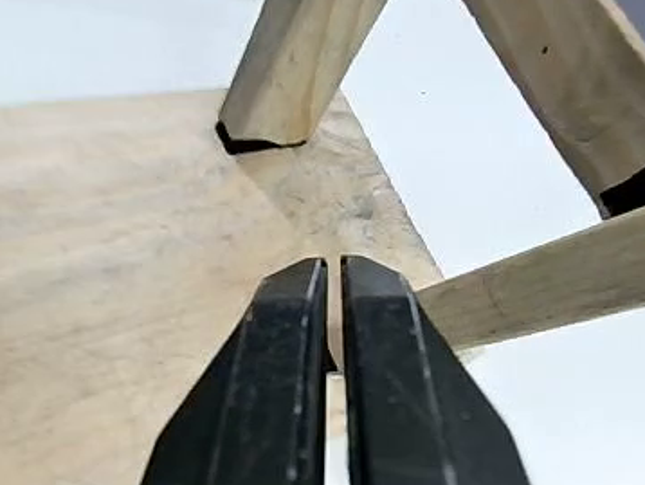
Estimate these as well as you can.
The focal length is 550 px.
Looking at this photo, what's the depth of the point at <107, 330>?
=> 15.8 centimeters
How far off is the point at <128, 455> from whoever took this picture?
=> 14.6 centimeters
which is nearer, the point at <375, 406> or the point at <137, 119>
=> The point at <375, 406>
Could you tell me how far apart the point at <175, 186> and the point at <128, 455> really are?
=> 8.6 centimeters
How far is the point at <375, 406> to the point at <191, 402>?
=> 2.2 centimeters
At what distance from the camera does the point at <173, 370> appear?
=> 16.0 centimeters
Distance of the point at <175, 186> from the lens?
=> 18.8 centimeters
